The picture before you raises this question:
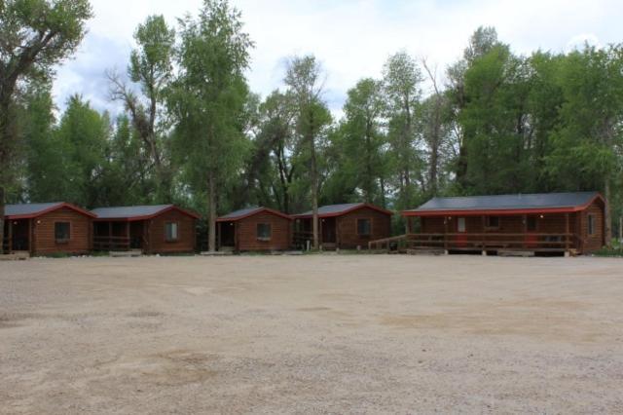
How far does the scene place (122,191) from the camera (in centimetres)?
4469

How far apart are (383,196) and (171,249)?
16959 mm

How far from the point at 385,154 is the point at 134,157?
20.2 metres

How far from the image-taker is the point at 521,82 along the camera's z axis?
34.9 meters

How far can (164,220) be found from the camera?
3228cm

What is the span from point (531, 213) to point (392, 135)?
14.4 metres

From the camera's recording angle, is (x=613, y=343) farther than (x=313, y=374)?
Yes

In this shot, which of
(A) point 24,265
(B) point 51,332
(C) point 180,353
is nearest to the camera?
(C) point 180,353

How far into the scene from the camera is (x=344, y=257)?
1025 inches

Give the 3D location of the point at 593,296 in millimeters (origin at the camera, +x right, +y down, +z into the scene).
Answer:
(5547, 1753, 11070)

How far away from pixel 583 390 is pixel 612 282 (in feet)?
32.5

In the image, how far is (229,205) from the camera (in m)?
43.3

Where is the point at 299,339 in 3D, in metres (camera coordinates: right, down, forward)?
(-0.16, 1.70, 7.25)

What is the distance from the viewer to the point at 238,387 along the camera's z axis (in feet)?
16.9

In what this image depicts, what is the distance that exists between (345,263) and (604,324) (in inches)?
549

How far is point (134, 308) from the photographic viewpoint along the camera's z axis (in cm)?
997

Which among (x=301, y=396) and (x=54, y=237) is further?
(x=54, y=237)

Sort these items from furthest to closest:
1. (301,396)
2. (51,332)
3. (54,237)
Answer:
(54,237) > (51,332) > (301,396)

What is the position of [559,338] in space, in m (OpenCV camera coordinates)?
(3.15, 1.67, 7.16)

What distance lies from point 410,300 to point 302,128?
26.8 meters

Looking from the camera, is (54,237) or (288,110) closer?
(54,237)

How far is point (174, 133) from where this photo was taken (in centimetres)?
3394

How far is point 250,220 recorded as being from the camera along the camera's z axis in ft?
111
